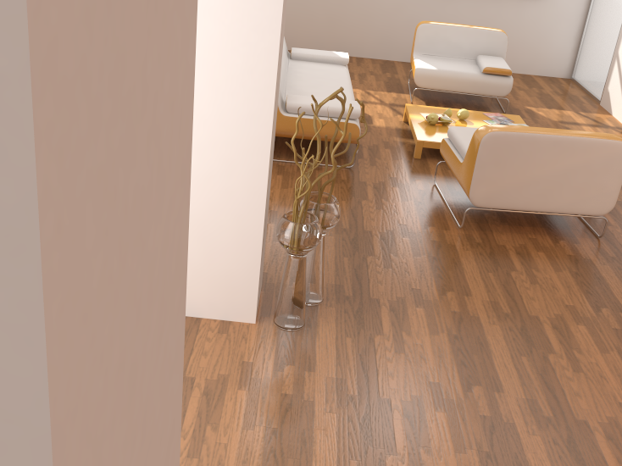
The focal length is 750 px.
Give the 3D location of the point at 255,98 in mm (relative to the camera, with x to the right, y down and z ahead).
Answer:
(-223, -539, 3010)

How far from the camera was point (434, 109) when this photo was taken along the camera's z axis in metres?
6.53

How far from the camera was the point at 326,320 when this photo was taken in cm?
356

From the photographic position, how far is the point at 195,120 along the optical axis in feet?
10.0

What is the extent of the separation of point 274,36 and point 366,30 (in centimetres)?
608

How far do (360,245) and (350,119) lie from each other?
1.35 meters

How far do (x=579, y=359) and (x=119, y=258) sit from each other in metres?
3.28

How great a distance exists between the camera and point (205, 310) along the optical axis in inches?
136

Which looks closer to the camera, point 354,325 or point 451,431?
point 451,431

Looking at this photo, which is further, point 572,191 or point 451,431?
point 572,191

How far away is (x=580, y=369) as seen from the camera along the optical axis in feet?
11.2

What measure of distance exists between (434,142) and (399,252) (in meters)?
1.69

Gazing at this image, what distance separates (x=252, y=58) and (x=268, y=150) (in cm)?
38

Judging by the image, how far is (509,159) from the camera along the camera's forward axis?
446 cm

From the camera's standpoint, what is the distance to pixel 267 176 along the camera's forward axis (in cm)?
315

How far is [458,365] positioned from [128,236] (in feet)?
9.58

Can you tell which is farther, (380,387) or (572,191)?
(572,191)

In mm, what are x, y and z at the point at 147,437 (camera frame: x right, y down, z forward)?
(-173, 217, 792)

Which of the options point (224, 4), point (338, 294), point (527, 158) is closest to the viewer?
point (224, 4)

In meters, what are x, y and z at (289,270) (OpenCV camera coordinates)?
(-0.10, 0.17, 3.35)

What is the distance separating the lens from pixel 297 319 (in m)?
3.44

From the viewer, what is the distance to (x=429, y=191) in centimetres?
520

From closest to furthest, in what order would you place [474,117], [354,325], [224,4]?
1. [224,4]
2. [354,325]
3. [474,117]
